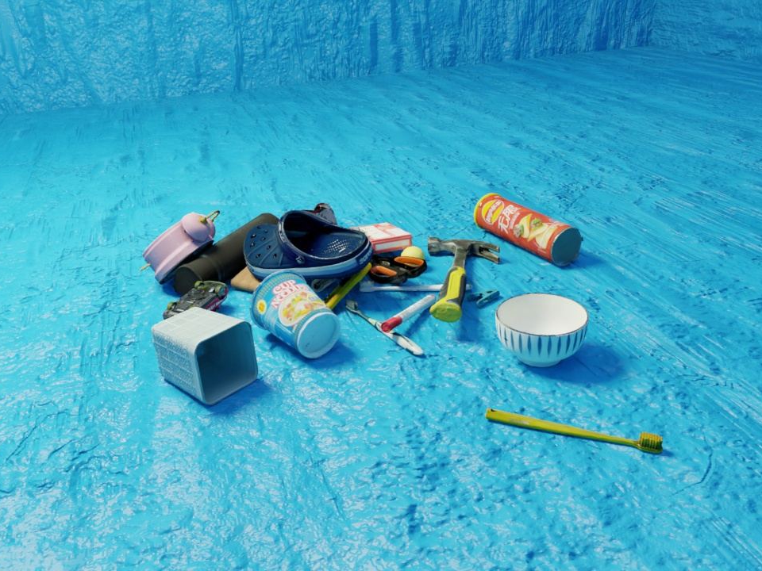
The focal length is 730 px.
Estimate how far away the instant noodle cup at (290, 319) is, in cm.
101.7
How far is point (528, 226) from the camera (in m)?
1.252
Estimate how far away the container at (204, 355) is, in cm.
94.6
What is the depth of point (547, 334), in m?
0.920
